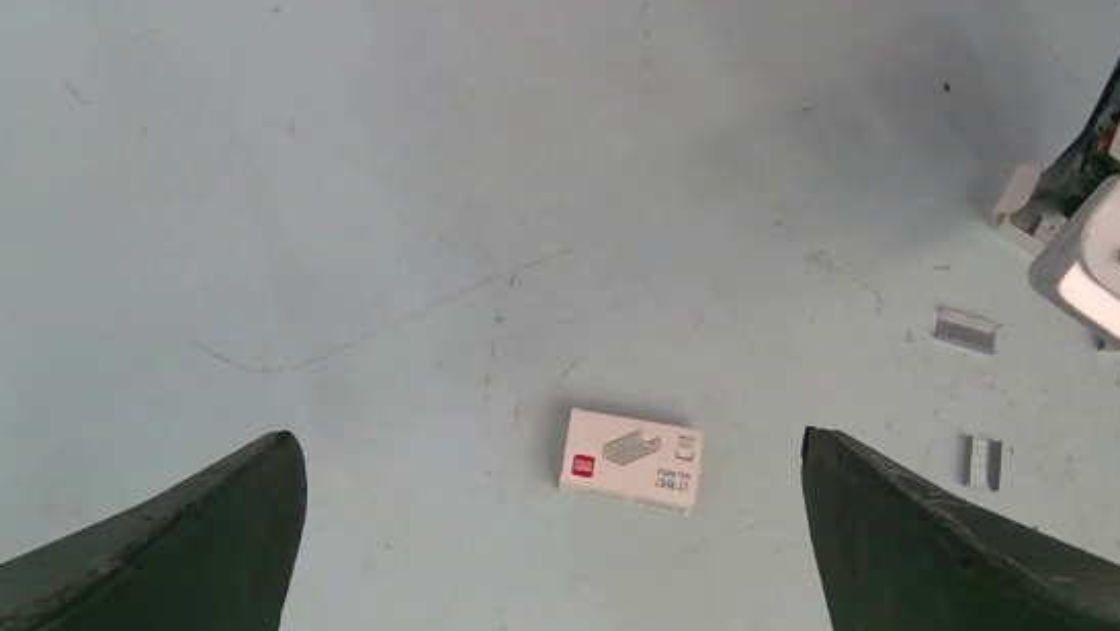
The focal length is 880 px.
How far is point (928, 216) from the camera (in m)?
0.403
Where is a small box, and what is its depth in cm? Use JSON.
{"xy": [631, 461], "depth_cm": 35.2}
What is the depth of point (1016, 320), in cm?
38.9
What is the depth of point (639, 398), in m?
0.375
